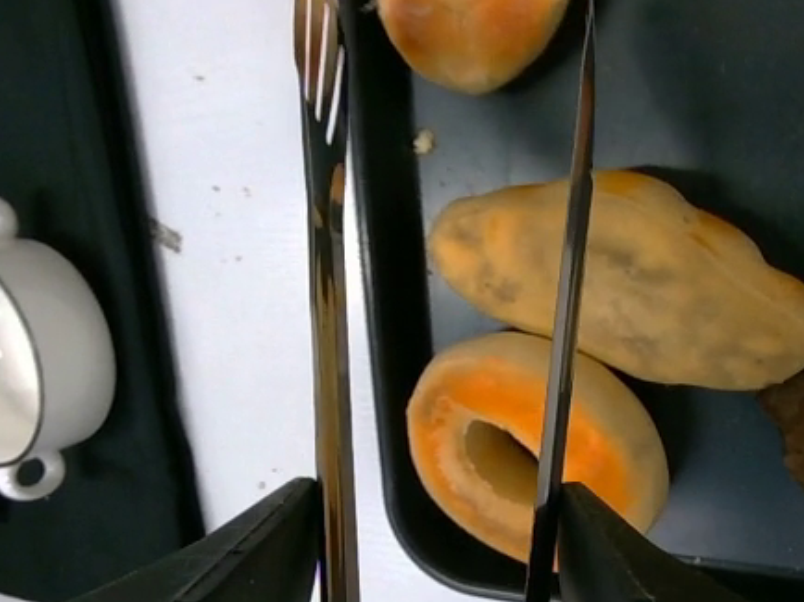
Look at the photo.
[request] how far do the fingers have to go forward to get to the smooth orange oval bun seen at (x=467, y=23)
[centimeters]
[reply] 15.4 cm
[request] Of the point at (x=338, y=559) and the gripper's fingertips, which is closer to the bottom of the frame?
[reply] the point at (x=338, y=559)
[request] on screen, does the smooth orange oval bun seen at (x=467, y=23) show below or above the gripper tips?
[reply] above
